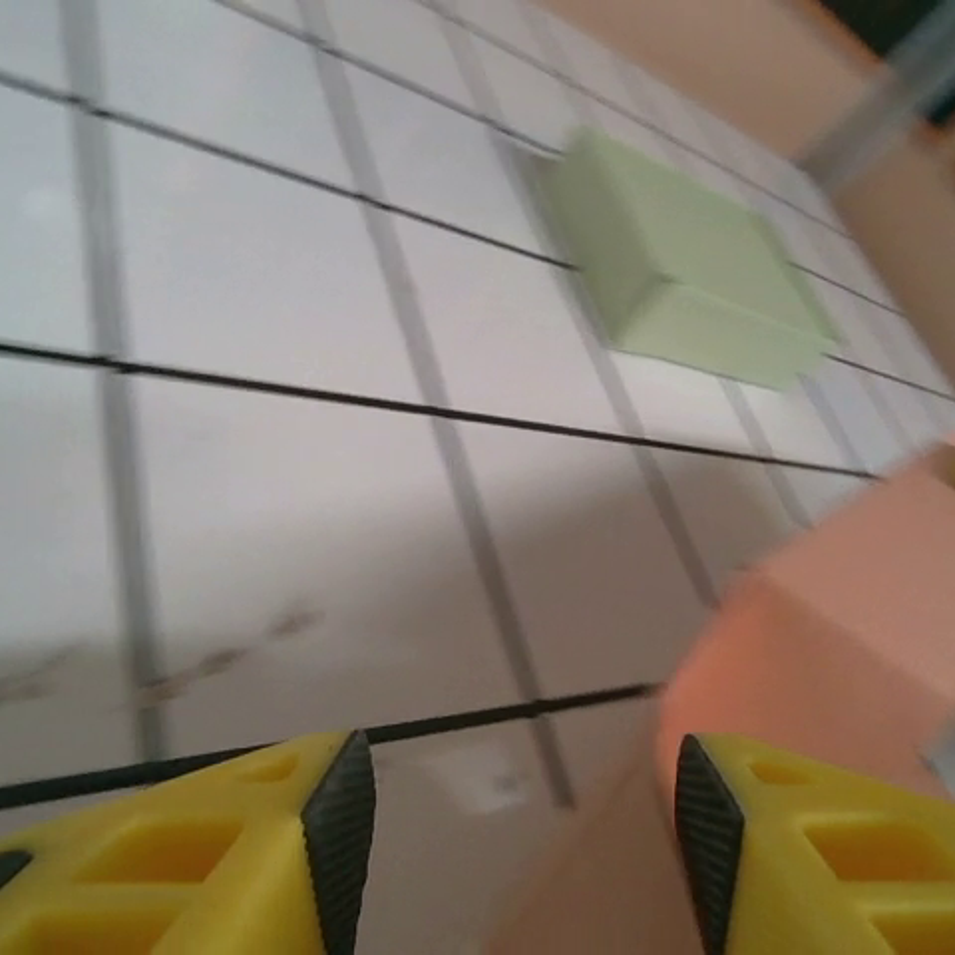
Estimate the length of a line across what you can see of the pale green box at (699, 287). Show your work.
Real span ≈ 16.7 cm
Edge pixels: (545, 204), (821, 353)
Apparent span = √((821 - 545)² + (353 - 204)²) = 314 px
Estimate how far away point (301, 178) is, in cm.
28.4
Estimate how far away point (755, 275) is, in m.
0.40
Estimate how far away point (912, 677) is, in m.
0.12
